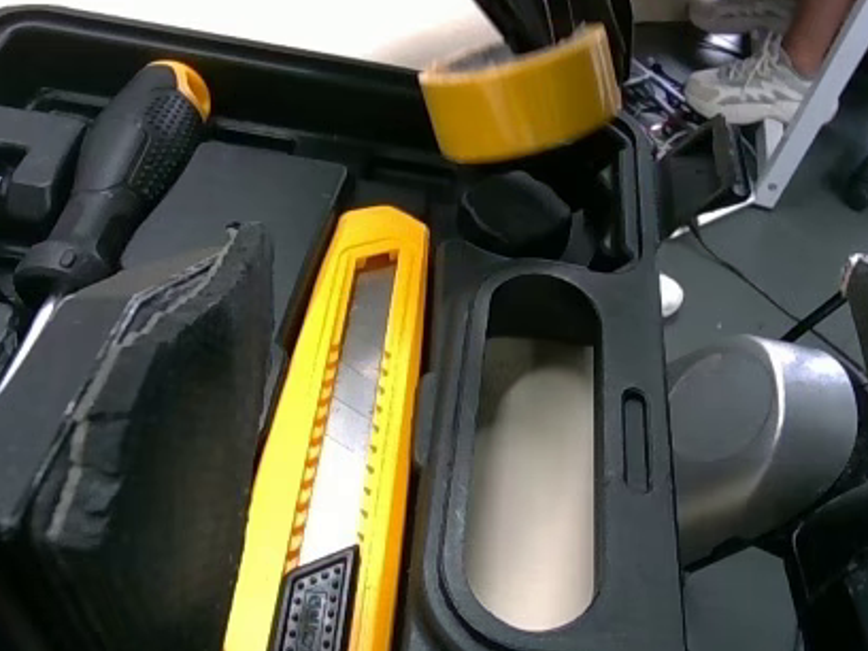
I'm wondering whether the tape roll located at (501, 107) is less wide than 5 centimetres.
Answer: Yes.
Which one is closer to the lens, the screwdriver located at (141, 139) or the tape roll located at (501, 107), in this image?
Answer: The tape roll.
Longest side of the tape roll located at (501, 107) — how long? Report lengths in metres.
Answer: Roughly 0.04 metres.
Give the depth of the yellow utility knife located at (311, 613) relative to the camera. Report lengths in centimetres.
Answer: Roughly 14 centimetres.
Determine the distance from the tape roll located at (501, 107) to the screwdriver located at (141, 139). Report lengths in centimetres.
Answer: Roughly 9 centimetres.
